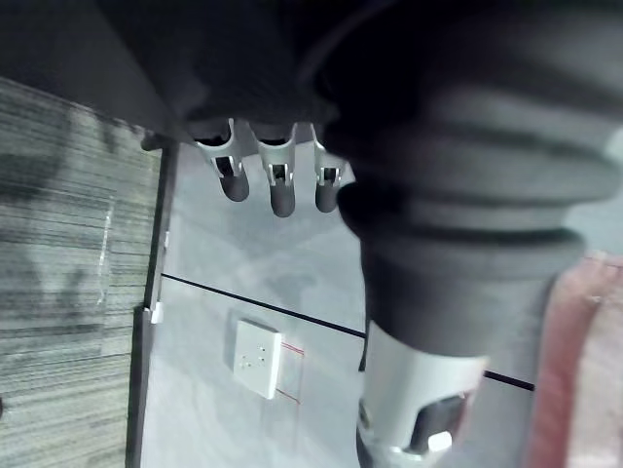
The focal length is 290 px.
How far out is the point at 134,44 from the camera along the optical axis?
0.226 ft

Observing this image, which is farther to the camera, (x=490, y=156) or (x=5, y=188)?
(x=5, y=188)

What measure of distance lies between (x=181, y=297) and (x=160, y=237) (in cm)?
13.1

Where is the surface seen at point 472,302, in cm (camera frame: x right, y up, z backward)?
(3.3, -1.3, -6.3)

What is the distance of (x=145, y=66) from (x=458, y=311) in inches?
3.65

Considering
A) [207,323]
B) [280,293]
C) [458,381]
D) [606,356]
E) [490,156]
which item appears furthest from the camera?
[207,323]

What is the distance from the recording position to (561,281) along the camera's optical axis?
194 millimetres

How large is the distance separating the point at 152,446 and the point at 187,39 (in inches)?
29.87

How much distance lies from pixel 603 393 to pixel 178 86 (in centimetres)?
26.8

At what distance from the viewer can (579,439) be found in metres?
0.183

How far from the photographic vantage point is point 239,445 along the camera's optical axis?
1.351 feet

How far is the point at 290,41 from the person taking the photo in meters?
0.061

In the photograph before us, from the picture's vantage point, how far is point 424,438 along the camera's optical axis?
0.087m

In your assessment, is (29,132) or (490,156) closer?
(490,156)

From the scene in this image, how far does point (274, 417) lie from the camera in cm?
37.1

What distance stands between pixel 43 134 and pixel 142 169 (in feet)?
0.466

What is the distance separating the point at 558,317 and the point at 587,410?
0.058 meters

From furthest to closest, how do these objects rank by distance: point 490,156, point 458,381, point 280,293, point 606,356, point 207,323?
point 207,323 → point 280,293 → point 606,356 → point 458,381 → point 490,156

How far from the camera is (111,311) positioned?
1.770ft

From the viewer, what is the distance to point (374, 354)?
83 mm

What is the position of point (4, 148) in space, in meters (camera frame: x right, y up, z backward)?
(-0.464, 0.140, -0.428)

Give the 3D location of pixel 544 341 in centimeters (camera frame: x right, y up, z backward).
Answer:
(15.1, -6.6, -19.9)
